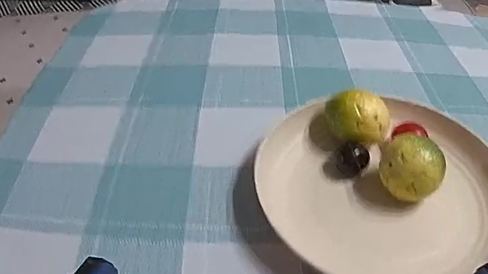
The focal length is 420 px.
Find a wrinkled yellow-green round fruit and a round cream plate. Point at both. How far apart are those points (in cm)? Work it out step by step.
Wrinkled yellow-green round fruit: at (414, 166), depth ≈ 31.0 cm
Round cream plate: at (376, 244), depth ≈ 30.8 cm
Gap across the image ≈ 6.5 cm
Depth gap = 31.0 - 30.8 = 0.2 cm
Total distance = sqrt(gap across the image^2 + depth gap^2) = sqrt(6.5^2 + 0.2^2) = 6.5 cm
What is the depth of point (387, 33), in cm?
58.6
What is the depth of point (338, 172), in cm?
36.2
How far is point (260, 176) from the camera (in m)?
0.317
